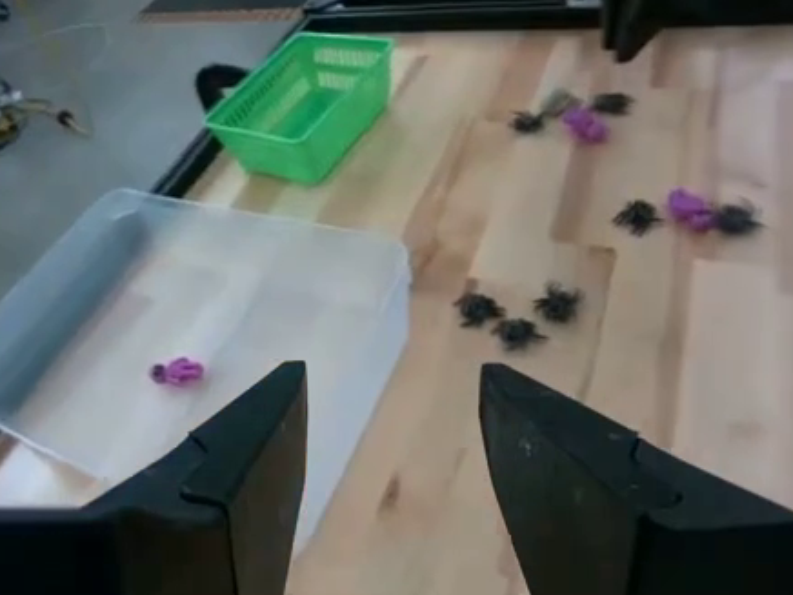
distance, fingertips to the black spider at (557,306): 27.9 centimetres.
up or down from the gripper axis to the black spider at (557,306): Down.
